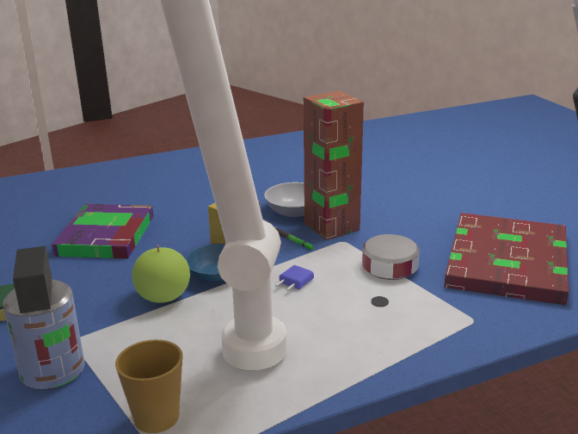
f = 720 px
In the comparison between the box at (103, 231) and the cup at (154, 393), the closer to the camera is the cup.
From the camera's viewpoint, the farther of point (258, 228) and point (199, 314) is point (199, 314).
The distance from the box at (103, 231) to point (161, 433) is 462 mm.
Point (21, 314) appears at a camera distance of 805 mm.
The photo places point (442, 366) at a depth of 874 mm.
